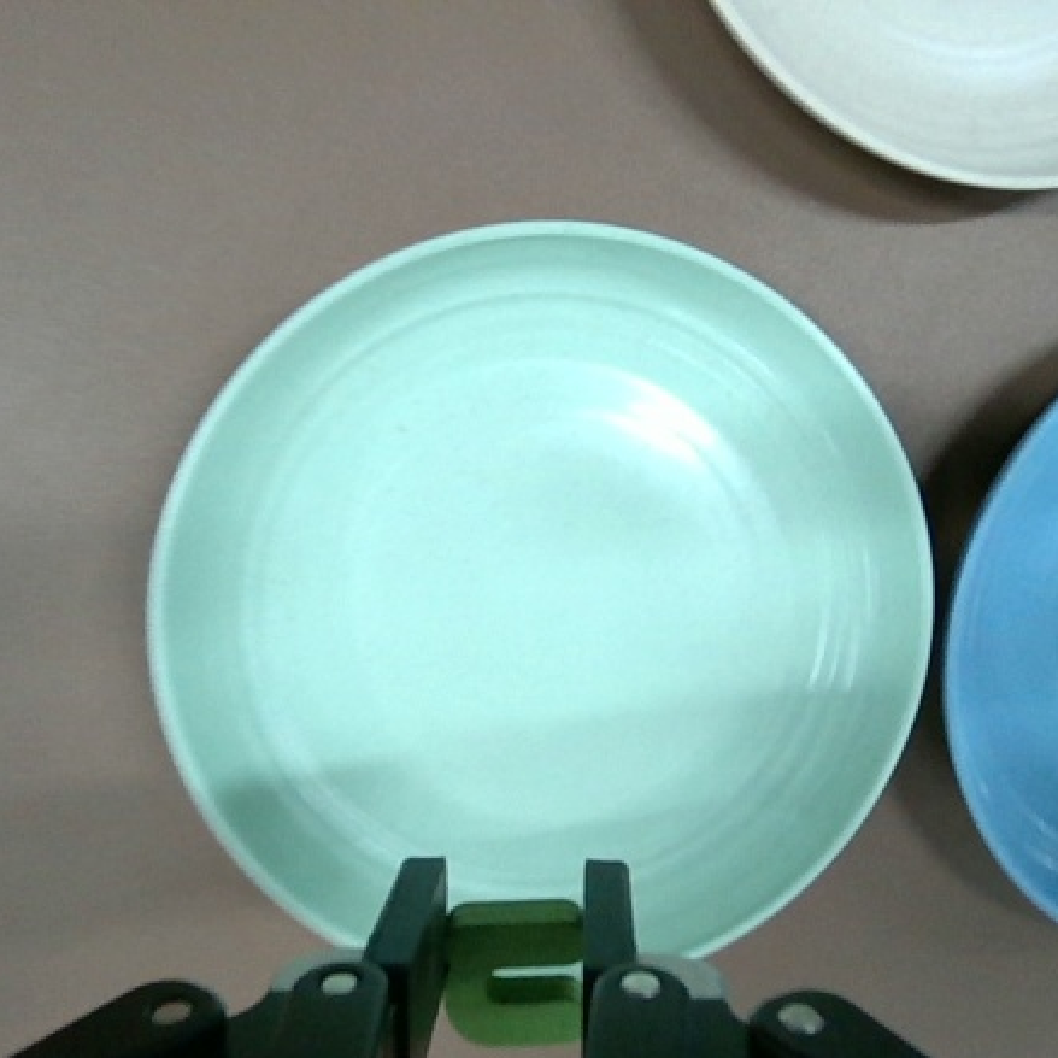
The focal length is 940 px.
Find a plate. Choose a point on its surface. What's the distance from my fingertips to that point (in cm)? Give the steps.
Where the fingertips would meet: at (513, 941), depth ≈ 16.4 cm
Plate: at (541, 560), depth ≈ 25.7 cm
Forward = object depth − fingertip depth = 25.7 − 16.4 = 9.3 cm
Right of the fingertips ≈ 0.2 cm
Down from the fingertips ≈ -7.0 cm
Distance = √(forward² + right² + down²) = √(9.3² + 0.2² + (-7.0)²) = 11.6 cm
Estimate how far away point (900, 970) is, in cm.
29.9
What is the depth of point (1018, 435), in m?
0.276
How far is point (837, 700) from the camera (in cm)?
26.5
